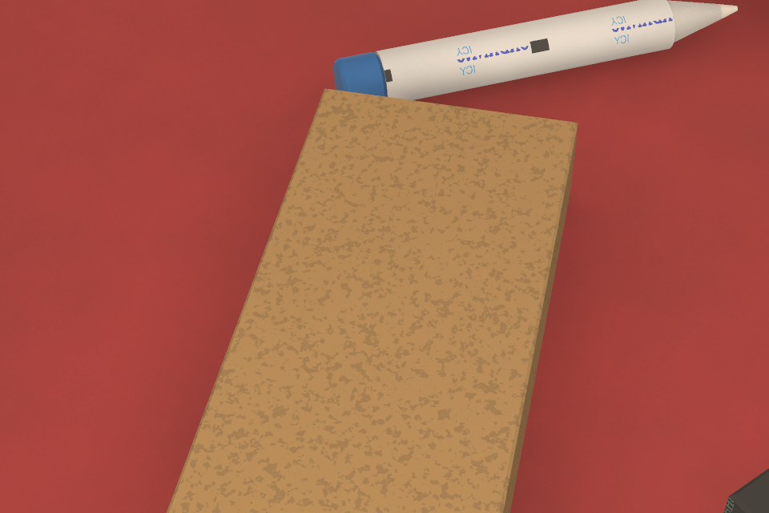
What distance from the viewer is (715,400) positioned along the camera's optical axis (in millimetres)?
364

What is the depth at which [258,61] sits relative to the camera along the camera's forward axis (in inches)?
17.99

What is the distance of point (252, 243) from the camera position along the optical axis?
40.4 centimetres

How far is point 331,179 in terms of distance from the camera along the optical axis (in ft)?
1.24

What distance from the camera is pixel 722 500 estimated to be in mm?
344

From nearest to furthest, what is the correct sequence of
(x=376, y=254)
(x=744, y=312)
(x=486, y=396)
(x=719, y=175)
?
1. (x=486, y=396)
2. (x=376, y=254)
3. (x=744, y=312)
4. (x=719, y=175)

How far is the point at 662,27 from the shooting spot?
44.3 centimetres

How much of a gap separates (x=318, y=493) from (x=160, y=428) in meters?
0.07

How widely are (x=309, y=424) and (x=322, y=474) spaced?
0.01m

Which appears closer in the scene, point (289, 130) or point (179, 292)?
point (179, 292)

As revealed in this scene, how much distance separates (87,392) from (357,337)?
0.08 metres

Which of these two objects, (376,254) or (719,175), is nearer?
(376,254)

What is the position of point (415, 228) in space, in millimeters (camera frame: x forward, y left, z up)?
(365, -8, 7)

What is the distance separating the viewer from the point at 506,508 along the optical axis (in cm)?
32.2

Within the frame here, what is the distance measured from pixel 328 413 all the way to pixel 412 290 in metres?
0.04

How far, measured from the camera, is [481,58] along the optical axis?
1.422ft

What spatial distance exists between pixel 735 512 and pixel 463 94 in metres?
0.21

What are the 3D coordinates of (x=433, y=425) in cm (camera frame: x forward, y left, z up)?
(32.4, -1.1, -3.9)

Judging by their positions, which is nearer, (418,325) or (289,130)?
(418,325)

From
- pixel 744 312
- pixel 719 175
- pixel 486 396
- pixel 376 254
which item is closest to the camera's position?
pixel 486 396

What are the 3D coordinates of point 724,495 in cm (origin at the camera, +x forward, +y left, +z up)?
(34.5, -8.4, -5.9)

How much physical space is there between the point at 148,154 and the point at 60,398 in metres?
0.09

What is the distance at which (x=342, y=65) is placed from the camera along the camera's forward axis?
1.406 feet
